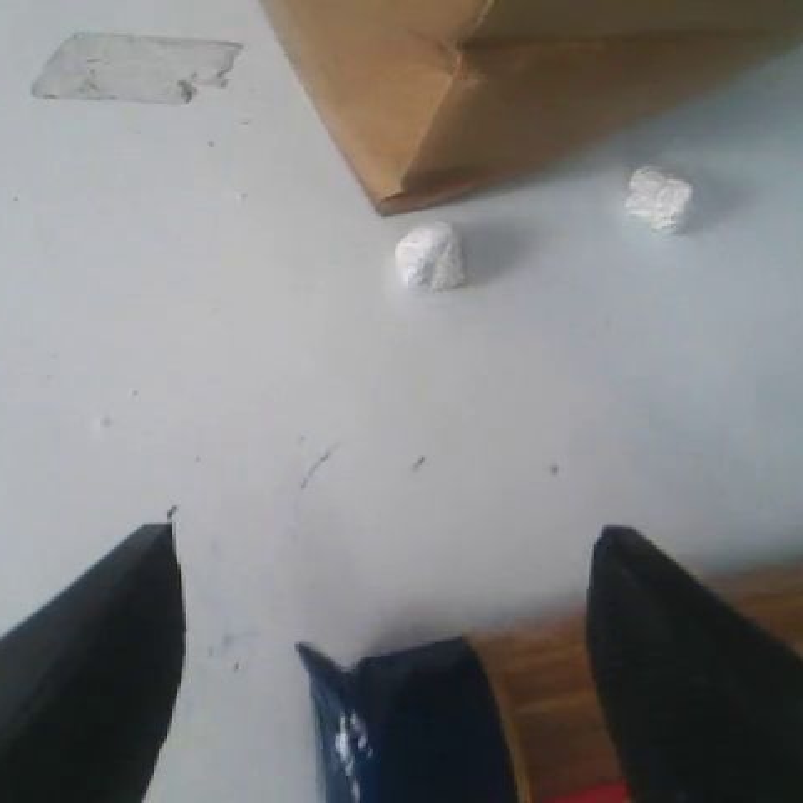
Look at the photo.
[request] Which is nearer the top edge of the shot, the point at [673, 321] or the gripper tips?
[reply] The point at [673, 321] is nearer the top of the shot than the gripper tips.
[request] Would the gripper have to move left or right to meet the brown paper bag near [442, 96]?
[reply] Right.
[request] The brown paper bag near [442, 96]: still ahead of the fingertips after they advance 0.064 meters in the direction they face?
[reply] yes
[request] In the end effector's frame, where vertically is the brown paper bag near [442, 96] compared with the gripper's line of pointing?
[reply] You need 0.064 meters up.
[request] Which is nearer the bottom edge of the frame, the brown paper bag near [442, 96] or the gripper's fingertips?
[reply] The gripper's fingertips are closer to the bottom edge than the brown paper bag near [442, 96].
